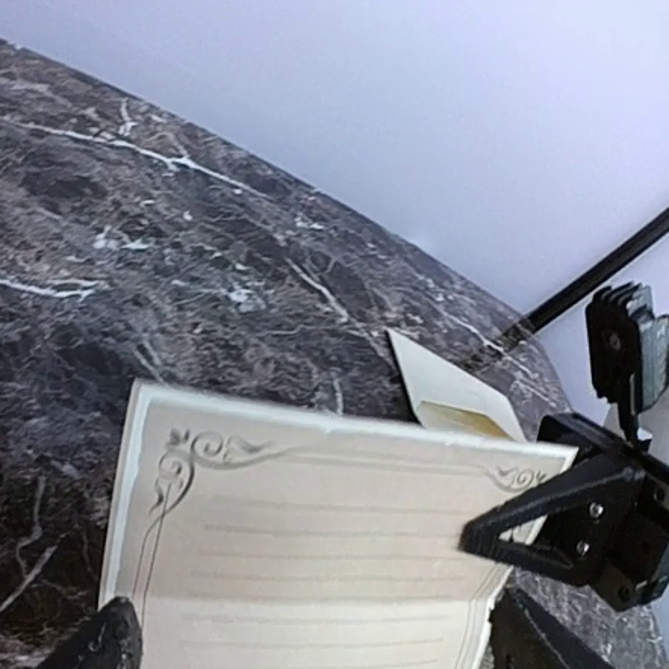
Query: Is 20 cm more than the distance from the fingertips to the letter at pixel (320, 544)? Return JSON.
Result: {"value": true}
